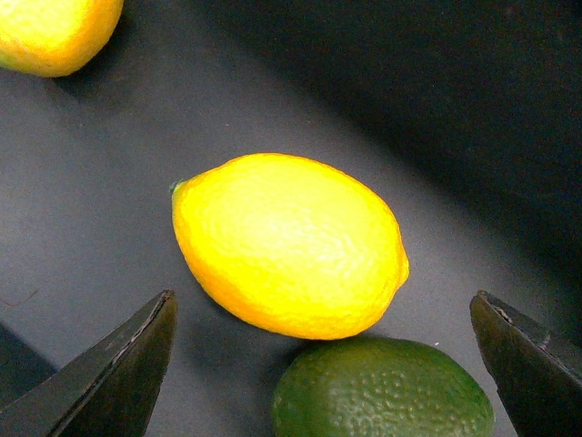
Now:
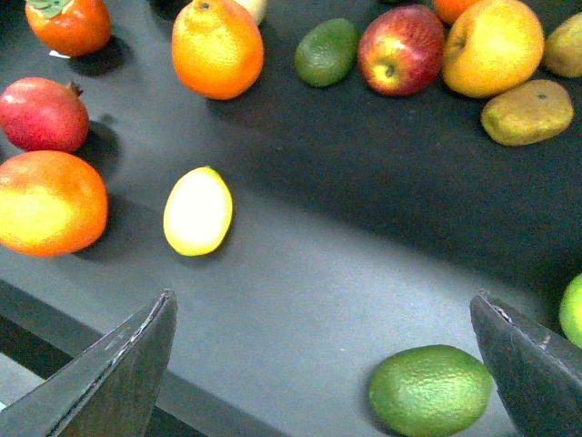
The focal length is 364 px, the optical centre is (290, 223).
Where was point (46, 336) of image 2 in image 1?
out of view
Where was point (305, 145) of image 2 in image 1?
out of view
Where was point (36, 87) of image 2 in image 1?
out of view
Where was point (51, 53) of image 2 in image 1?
out of view
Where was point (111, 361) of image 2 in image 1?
on the gripper
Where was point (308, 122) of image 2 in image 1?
out of view
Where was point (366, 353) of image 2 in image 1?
hidden
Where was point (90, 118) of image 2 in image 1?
out of view
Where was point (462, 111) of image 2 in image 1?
out of view
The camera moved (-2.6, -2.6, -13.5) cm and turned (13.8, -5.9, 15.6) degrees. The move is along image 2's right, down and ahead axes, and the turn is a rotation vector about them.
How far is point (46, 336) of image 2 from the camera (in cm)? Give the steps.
Same point in image 1: out of view, so can't triangulate
Depth by eye ≈ 32.4 cm
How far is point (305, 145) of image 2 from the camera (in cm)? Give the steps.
Same point in image 1: out of view, so can't triangulate
Depth by eye ≈ 36.6 cm
